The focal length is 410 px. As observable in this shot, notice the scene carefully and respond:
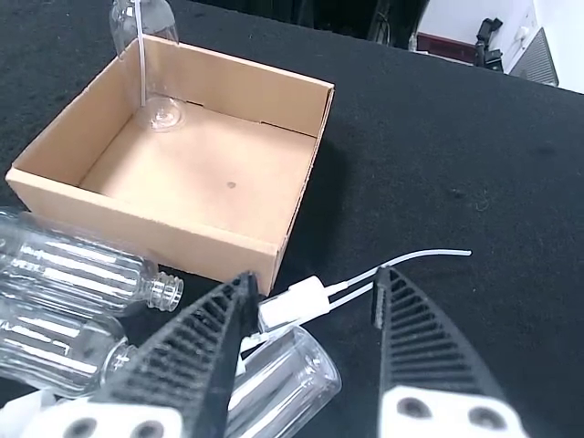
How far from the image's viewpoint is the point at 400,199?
300mm

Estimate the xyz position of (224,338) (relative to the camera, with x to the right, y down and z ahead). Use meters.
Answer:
(-0.015, 0.031, 0.104)

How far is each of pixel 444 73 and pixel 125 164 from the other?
292 mm

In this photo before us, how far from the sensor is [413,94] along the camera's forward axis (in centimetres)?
36.5

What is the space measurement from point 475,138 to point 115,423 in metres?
0.340

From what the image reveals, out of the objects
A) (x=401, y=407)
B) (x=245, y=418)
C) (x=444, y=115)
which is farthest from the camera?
(x=444, y=115)

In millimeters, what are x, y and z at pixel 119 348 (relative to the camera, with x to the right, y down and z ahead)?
(-85, 67, 211)

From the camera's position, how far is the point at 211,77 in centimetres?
30.4

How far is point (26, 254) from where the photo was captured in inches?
8.98

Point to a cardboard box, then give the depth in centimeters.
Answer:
[196,174], 29.3 centimeters

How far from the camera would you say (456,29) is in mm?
1484

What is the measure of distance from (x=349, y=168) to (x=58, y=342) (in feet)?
0.705

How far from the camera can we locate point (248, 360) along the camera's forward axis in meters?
0.215

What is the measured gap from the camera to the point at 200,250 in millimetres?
225

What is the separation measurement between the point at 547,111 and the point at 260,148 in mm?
261

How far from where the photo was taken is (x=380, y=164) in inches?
12.44

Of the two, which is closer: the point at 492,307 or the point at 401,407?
the point at 401,407

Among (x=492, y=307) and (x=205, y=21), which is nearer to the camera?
(x=492, y=307)
